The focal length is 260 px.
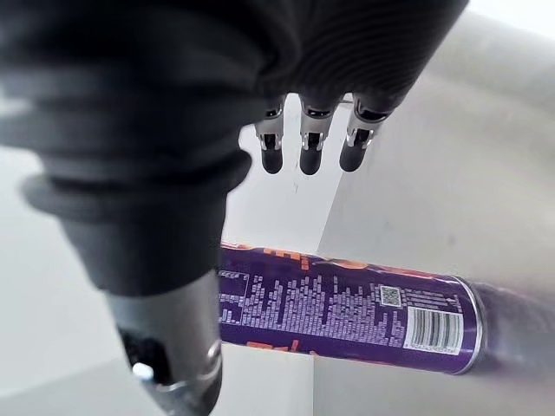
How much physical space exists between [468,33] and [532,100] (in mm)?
118

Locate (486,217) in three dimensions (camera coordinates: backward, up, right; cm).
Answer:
(-18.7, -0.2, 15.4)

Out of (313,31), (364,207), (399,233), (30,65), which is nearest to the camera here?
(30,65)

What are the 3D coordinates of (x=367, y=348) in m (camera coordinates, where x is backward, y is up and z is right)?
(-0.158, -0.080, 0.058)

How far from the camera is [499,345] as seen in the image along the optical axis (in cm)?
15.5

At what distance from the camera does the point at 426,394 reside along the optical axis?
0.213 meters

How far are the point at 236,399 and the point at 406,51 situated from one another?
710mm

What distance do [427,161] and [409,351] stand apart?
198 mm

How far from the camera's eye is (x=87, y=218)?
52 mm

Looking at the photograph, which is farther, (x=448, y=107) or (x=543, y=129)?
(x=448, y=107)

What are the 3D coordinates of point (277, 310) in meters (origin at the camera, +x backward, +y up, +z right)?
(-0.154, -0.056, 0.004)

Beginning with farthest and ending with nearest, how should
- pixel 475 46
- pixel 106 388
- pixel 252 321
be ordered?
pixel 106 388, pixel 475 46, pixel 252 321

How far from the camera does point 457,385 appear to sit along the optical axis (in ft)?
0.598

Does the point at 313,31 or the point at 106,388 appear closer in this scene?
the point at 313,31

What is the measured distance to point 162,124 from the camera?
0.151ft

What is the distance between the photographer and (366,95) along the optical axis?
98 millimetres

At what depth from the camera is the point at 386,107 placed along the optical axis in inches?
4.24

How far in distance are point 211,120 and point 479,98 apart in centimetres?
25.7

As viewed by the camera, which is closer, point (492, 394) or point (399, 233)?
point (492, 394)

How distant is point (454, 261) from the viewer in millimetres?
213

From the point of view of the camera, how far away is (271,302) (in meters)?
0.155

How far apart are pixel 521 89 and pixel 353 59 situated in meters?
0.188

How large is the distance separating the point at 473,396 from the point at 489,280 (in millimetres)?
76
